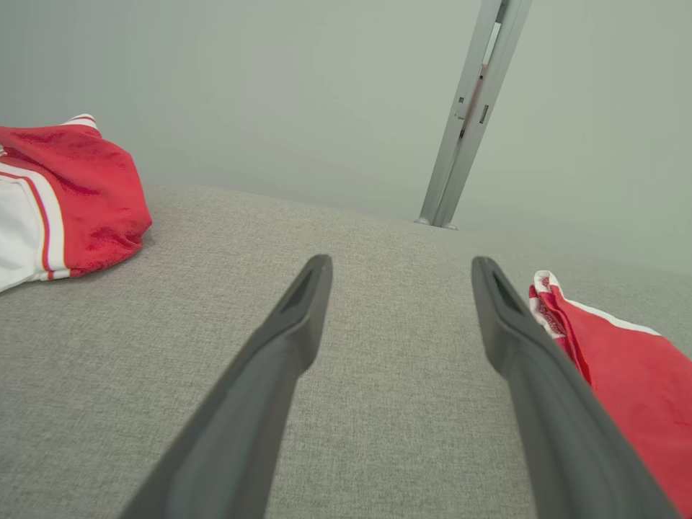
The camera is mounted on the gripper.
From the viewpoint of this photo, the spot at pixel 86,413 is 20.2cm away.
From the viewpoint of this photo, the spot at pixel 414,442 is 20.8cm away.
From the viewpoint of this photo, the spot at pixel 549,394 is 6.1cm away.
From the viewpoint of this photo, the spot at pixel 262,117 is 68.2cm away.
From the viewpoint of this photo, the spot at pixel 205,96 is 67.2cm away.
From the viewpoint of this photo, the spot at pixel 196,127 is 70.5cm away.
